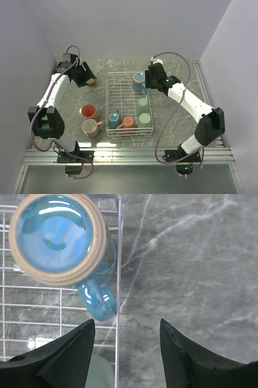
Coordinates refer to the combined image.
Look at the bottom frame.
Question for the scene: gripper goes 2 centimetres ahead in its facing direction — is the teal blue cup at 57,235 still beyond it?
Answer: Yes
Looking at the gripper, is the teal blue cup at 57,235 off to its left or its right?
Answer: I'm going with left.
